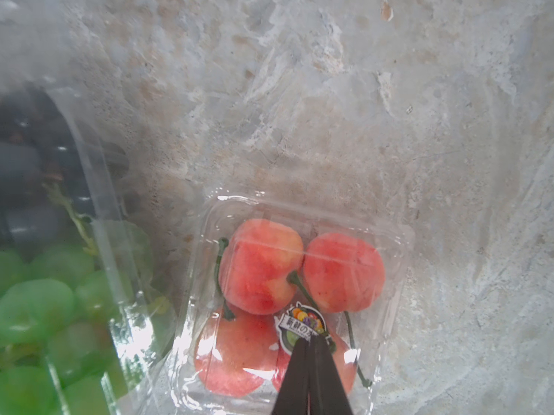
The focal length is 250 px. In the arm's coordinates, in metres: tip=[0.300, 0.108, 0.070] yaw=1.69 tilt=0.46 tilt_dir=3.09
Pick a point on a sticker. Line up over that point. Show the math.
Sticker: at (302, 322)
Going straight down, the gripper lands at: (306, 321)
Gap right in the image ≈ -0.002 m
Gap up in the image ≈ 0.000 m
Image right, in the arm's axes = (cos(yaw), sin(yaw)) = (cos(1.69), sin(1.69)) = (-0.119, 0.993)
Image up, in the arm's axes = (-sin(yaw), cos(yaw)) = (-0.993, -0.119)
Move = gap right × image right + gap up × image up = -0.002 × (-0.119, 0.993) + 0.000 × (-0.993, -0.119) = (0.000, -0.002) m
Target = tip + move = (0.300, 0.108) + (0.000, -0.002) = (0.300, 0.106) m
Distance to move = √(0.000² + (-0.002)²) = 0.002 m
Lined up already (within 0.02 m)? 0.002 < 0.02, so yes
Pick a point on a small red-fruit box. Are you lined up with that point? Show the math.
Small red-fruit box: at (264, 266)
Going straight down, the gripper lands at: (306, 321)
Gap right in the image ≈ -0.019 m
Gap up in the image ≈ 0.023 m
Image right, in the arm's axes = (cos(yaw), sin(yaw)) = (cos(1.69), sin(1.69)) = (-0.119, 0.993)
Image up, in the arm's axes = (-sin(yaw), cos(yaw)) = (-0.993, -0.119)
Move = gap right × image right + gap up × image up = -0.019 × (-0.119, 0.993) + 0.023 × (-0.993, -0.119) = (-0.021, -0.022) m
Target = tip + move = (0.300, 0.108) + (-0.021, -0.022) = (0.279, 0.086) m
Distance to move = √((-0.021)² + (-0.022)²) = 0.030 m
Lined up (within 0.02 m)? 0.030 ≥ 0.02, so no
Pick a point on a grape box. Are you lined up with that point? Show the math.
Grape box: at (31, 307)
Going straight down, the gripper lands at: (306, 321)
Gap right in the image ≈ -0.093 m
Gap up in the image ≈ 0.018 m
Image right, in the arm's axes = (cos(yaw), sin(yaw)) = (cos(1.69), sin(1.69)) = (-0.119, 0.993)
Image up, in the arm's axes = (-sin(yaw), cos(yaw)) = (-0.993, -0.119)
Move = gap right × image right + gap up × image up = -0.093 × (-0.119, 0.993) + 0.018 × (-0.993, -0.119) = (-0.007, -0.094) m
Target = tip + move = (0.300, 0.108) + (-0.007, -0.094) = (0.293, 0.014) m
Distance to move = √((-0.007)² + (-0.094)²) = 0.094 m
Lined up (within 0.02 m)? 0.094 ≥ 0.02, so no
